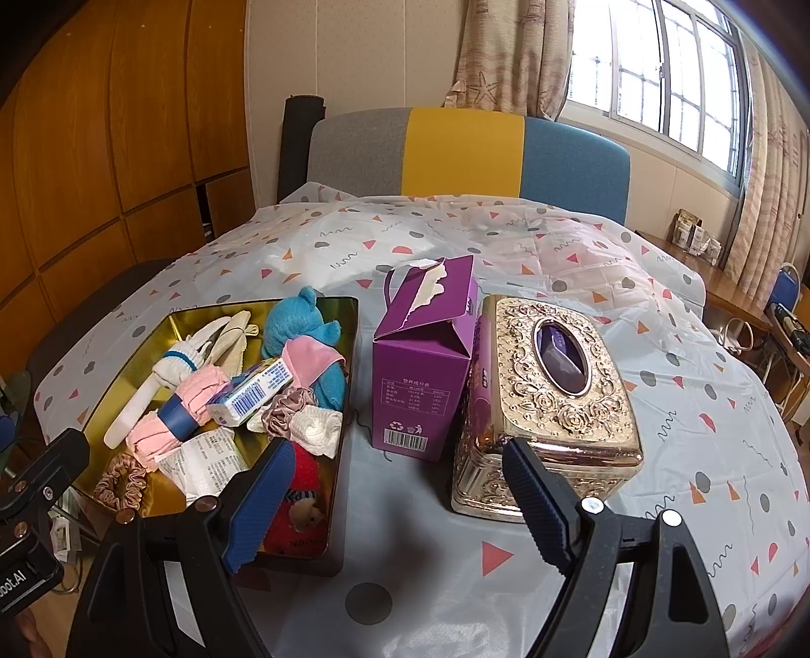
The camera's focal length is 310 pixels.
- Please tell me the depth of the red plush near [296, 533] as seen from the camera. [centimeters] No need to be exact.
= 16
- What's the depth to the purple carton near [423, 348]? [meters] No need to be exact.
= 0.18
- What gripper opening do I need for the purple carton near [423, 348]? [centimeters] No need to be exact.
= 6
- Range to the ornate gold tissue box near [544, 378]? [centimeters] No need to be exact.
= 18
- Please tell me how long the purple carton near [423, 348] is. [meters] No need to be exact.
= 0.15
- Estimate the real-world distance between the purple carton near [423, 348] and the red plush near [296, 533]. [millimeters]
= 139
